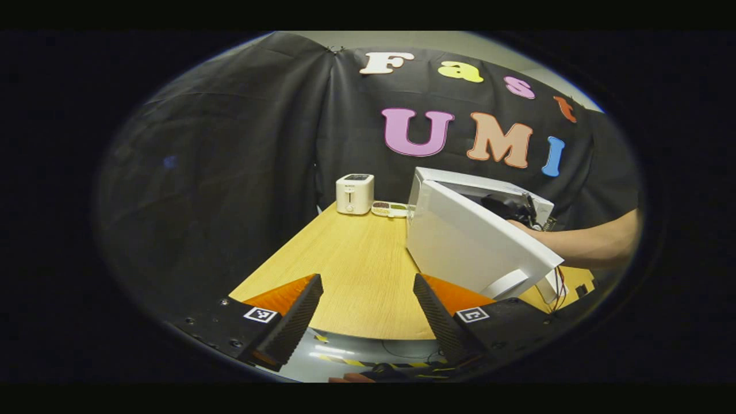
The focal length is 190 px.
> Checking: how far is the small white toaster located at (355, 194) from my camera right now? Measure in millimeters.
658 millimeters.
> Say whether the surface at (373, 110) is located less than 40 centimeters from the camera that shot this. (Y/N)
N.
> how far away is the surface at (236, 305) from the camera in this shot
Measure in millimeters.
67 millimeters.
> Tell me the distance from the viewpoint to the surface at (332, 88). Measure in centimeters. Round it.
65 centimeters.
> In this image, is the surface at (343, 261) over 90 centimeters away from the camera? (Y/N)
N.
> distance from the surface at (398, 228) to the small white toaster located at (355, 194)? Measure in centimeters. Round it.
21 centimeters.
